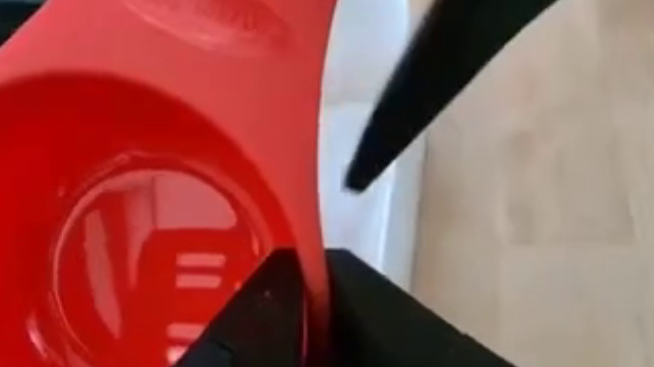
the surface at 179,162 to the surface at 573,228 dist: 0.18 m
camera-to-surface at 271,283 distance: 0.09 m
the surface at 460,265-the surface at 368,138 closer to camera: the surface at 368,138
depth to the surface at 42,109: 0.10 m
foreground pick, the surface at 573,228 vs the surface at 179,162: the surface at 179,162
measured depth of the surface at 310,29: 0.09 m
Euclidean the surface at 42,109–the surface at 460,265: 0.20 m
